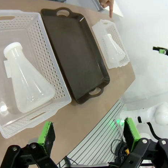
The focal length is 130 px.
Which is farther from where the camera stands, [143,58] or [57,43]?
[143,58]

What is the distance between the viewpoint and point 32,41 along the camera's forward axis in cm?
38.2

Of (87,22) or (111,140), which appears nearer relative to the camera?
(87,22)

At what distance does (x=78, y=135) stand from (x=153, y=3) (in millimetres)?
1545

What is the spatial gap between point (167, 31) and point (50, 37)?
133.6cm

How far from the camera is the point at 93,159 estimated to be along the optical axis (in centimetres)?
69.0

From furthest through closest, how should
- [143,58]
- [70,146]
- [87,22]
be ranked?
1. [143,58]
2. [87,22]
3. [70,146]

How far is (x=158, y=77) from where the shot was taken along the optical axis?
4.610 ft

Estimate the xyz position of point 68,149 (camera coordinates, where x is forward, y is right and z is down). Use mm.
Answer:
(401, -53, 223)

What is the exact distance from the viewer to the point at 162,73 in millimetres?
1350

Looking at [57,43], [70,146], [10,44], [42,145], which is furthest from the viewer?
[57,43]

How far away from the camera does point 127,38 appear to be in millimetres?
1484

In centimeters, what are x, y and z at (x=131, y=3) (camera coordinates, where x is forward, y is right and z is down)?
(129.4, 57.8, -98.2)

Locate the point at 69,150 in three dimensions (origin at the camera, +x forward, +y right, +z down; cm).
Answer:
(40.3, -5.0, 22.5)

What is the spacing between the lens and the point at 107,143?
823 mm

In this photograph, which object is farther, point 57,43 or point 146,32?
point 146,32

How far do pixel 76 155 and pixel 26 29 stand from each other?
2.009 feet

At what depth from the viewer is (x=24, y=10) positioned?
38.5 centimetres

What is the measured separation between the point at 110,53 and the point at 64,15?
0.31 metres

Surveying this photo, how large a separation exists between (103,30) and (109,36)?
0.223 ft

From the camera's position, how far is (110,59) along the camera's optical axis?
0.70m

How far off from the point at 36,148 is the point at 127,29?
1640 millimetres

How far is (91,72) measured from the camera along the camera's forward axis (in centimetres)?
59.3
